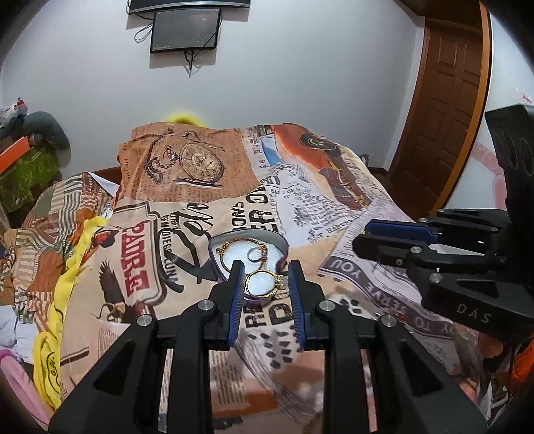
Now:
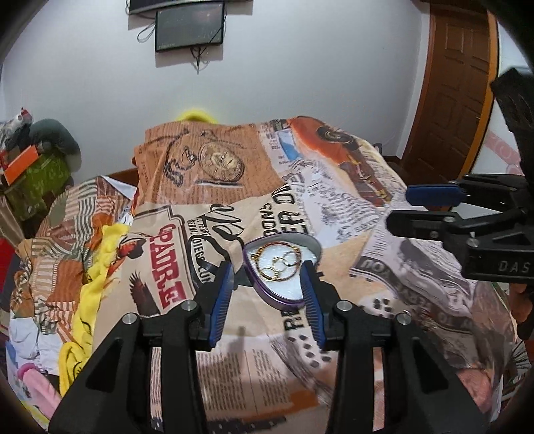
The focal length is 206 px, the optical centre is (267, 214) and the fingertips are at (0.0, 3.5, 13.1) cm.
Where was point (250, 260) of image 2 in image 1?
[214, 254]
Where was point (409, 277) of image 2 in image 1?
[383, 279]
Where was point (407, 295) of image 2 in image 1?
[379, 297]
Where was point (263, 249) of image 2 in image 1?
[229, 244]
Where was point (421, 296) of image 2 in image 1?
[395, 299]
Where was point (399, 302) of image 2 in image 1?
[370, 303]
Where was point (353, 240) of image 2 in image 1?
[324, 241]
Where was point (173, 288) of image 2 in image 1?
[137, 277]
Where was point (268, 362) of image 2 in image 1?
[226, 358]
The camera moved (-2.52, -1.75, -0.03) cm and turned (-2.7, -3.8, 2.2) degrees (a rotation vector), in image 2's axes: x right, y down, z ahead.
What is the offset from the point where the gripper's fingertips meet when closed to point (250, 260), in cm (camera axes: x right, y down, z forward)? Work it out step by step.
In image 1: (214, 254)
Lens distortion: small
Corrected for the turn = (214, 254) rotated by (2.7, 3.8, -2.2) degrees = (230, 245)
Parallax in x = 230 - 250 = -20 px
Pixels from centre = 230 - 267 = -37 px
Depth = (focal length * move right - pixels from centre * move ahead) / parallax = (206 * (-2.52) - (-37) * (-0.03)) / (-20) = (-519.12 - 1.11) / (-20) = -520.23 / (-20) = 26.0 cm
Right of the camera: about -2.3 cm
Down from the camera: about 5.9 cm
Offset = (right, down, depth) - fingertips = (-2.3, 5.9, 26.0) - (0.0, 3.5, 13.1) = (-2.3, 2.4, 12.9) cm
Is that point where the fingertips would close? no
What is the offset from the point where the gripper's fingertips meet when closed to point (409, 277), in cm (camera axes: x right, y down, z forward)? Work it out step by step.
In image 1: (383, 279)
Lens distortion: too large to triangulate
Depth by eye: about 22.4 cm
Right of the camera: about 19.6 cm
Down from the camera: about 8.6 cm
Offset = (right, down, depth) - fingertips = (19.6, 8.6, 22.4) - (0.0, 3.5, 13.1) = (19.6, 5.1, 9.3) cm
Is that point where the fingertips would close? no
